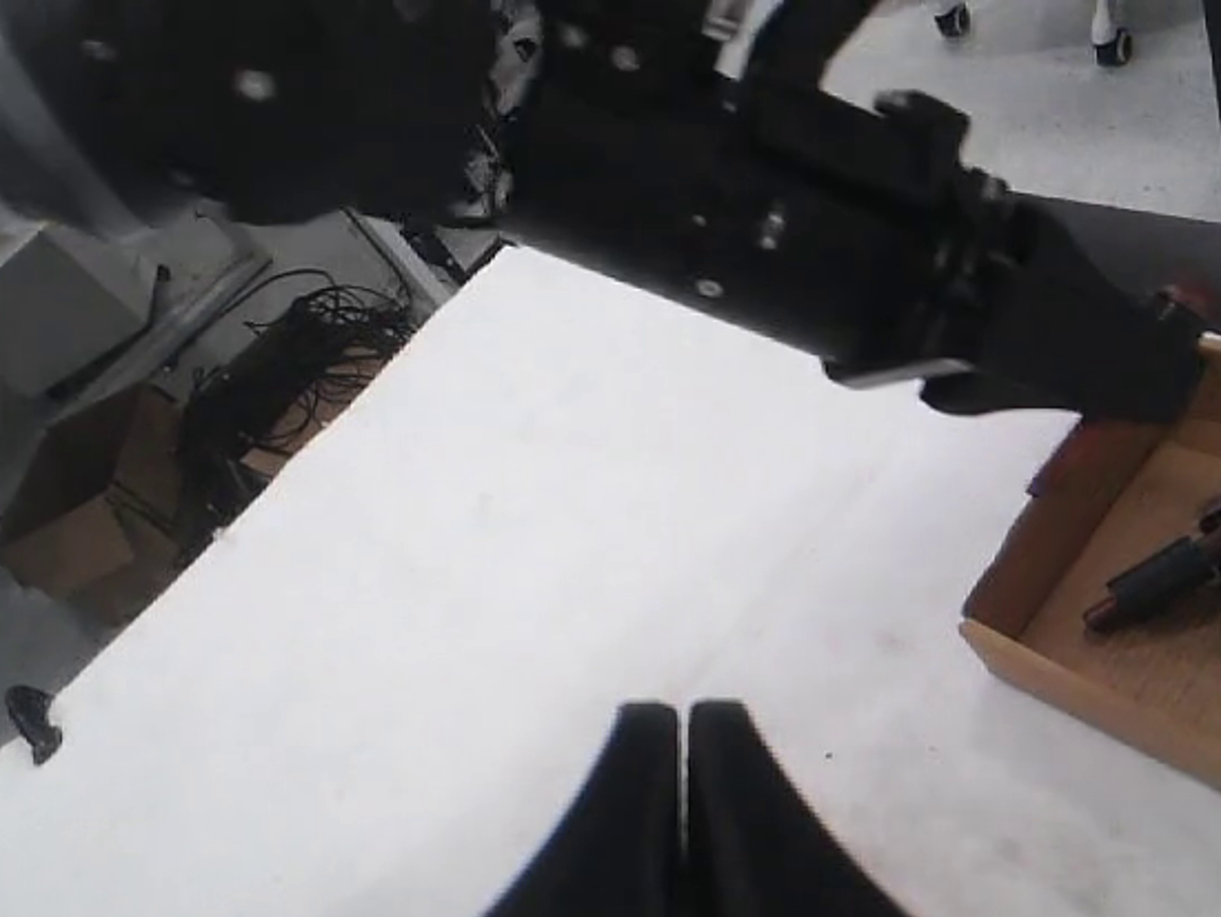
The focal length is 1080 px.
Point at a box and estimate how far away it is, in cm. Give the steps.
Position in the image: (87, 527)
Edges: (64, 600), (161, 394)
Span in pixels = √((161 − 64)² + (600 − 394)²) = 228 px
Real span ≈ 43.1 cm
Distance = focal length × real span ÷ span in pixels = 1080 × 43.1 ÷ 228 = 204.2 cm
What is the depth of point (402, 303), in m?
2.316
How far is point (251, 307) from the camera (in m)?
2.758
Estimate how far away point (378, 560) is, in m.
0.649
